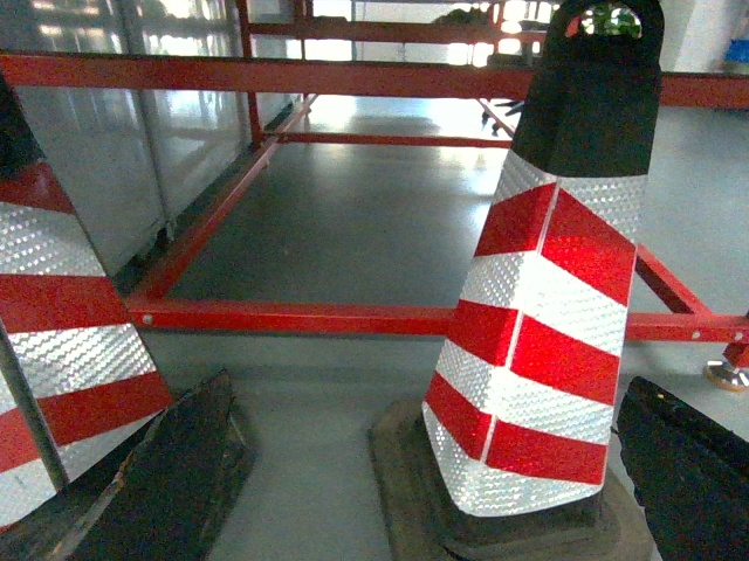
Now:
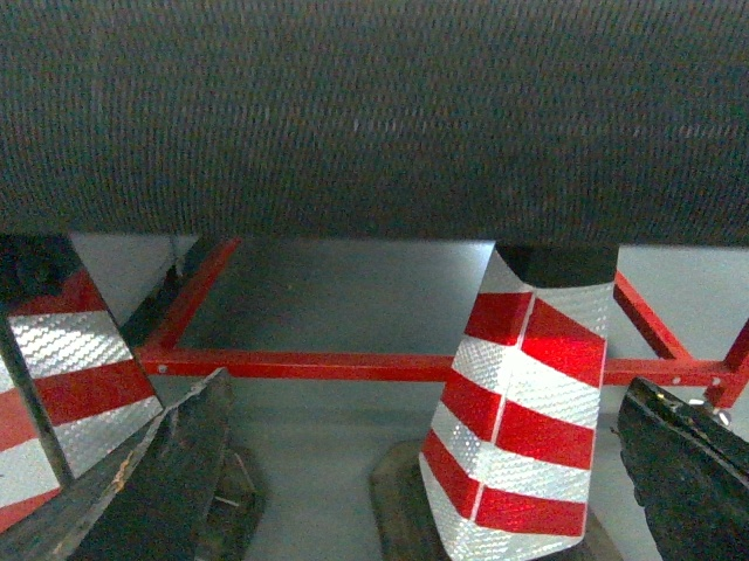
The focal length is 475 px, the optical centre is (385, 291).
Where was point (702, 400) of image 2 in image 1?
[721, 360]
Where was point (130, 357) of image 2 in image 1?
[102, 271]
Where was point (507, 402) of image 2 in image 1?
[524, 318]
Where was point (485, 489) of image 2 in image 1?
[497, 423]
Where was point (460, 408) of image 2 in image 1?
[469, 338]
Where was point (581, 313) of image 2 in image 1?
[610, 211]
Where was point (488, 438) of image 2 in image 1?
[502, 363]
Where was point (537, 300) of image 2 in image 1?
[561, 193]
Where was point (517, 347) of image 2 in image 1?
[537, 252]
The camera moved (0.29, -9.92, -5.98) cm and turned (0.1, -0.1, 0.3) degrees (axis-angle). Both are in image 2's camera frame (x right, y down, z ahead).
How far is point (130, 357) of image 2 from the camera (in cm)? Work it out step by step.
Match in image 1: (102, 271)
Lens distortion: small
Corrected for the turn = (102, 271) rotated by (-0.1, 0.1, -0.3) degrees = (103, 273)
Disparity in y = 273 - 357 = -84 px
Pixels from centre = 273 - 291 = -18 px
Depth = (focal length · move down - pixels from centre · move ahead) / disparity = (475 · (-9.92) - (-18) · (-5.98)) / (-84) = (-4712 - 107.64) / (-84) = -4819.64 / (-84) = 57.4 cm
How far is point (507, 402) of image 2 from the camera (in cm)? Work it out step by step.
Match in image 1: (524, 318)
Lens distortion: small
Corrected for the turn = (524, 318) rotated by (-0.1, 0.1, -0.3) degrees = (525, 318)
Disparity in y = 318 - 402 = -84 px
Pixels from centre = 318 - 291 = 27 px
Depth = (focal length · move down - pixels from centre · move ahead) / disparity = (475 · (-9.92) - 27 · (-5.98)) / (-84) = (-4712 - (-161.46)) / (-84) = -4550.54 / (-84) = 54.2 cm
